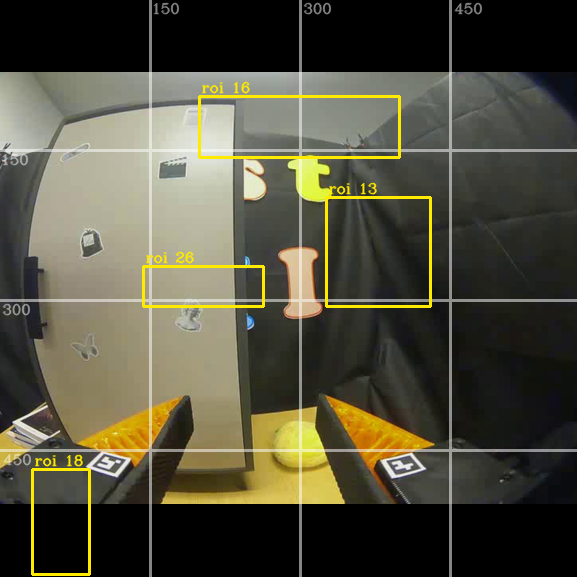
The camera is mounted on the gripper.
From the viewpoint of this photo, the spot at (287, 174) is thirty-nine inches away.
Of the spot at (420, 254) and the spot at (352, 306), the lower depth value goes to the spot at (420, 254).
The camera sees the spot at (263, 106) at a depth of thirty-eight inches.
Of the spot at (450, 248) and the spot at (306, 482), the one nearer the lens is the spot at (306, 482).
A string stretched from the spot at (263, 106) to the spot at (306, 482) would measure sixty-five inches.
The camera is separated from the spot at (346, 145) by forty-five inches.
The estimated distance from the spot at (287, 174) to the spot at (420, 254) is twenty-five inches.
